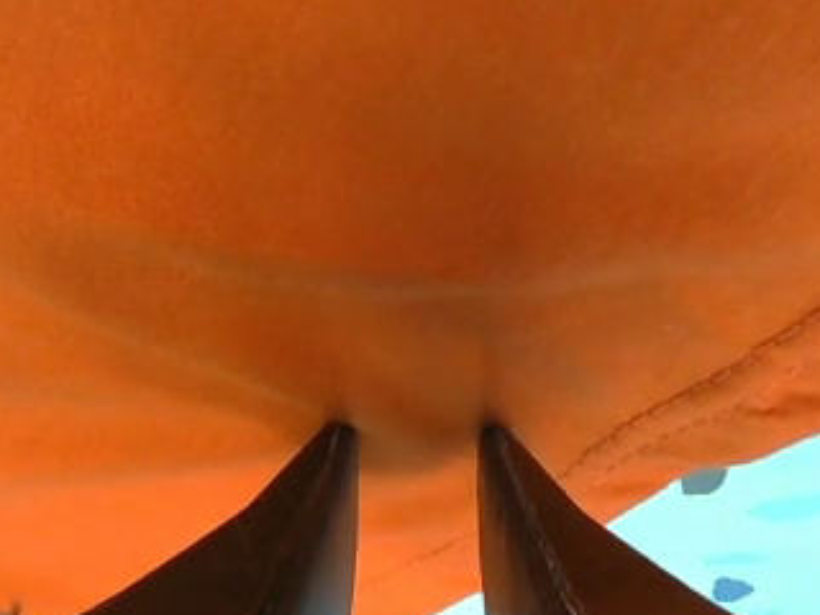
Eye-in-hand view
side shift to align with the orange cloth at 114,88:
1 in to the left
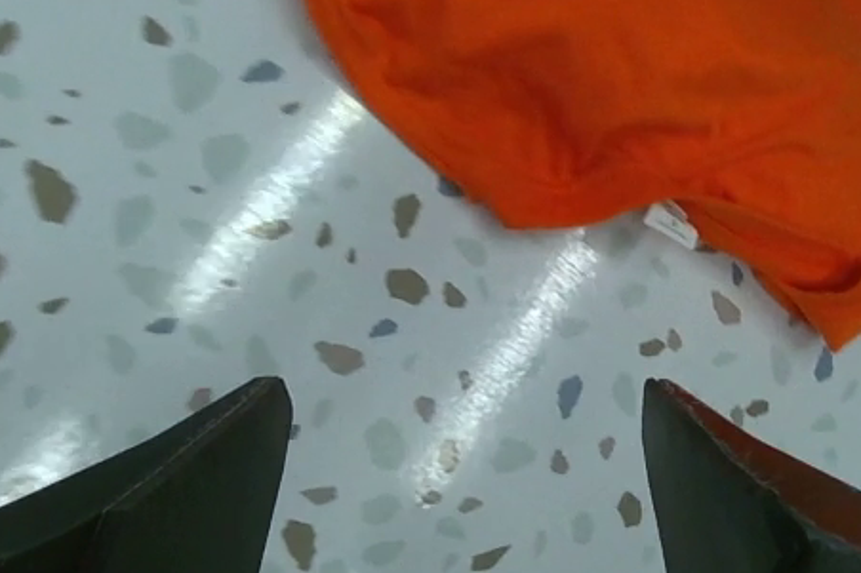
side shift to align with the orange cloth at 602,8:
2 in to the right
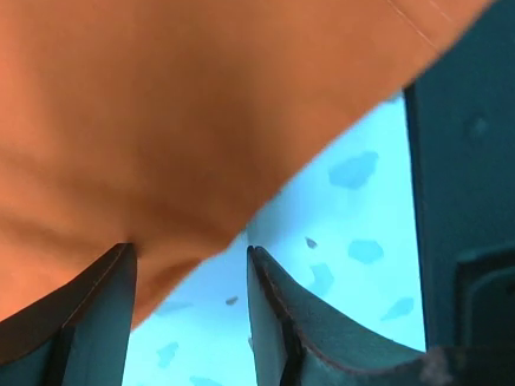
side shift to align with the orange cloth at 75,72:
1 in to the left
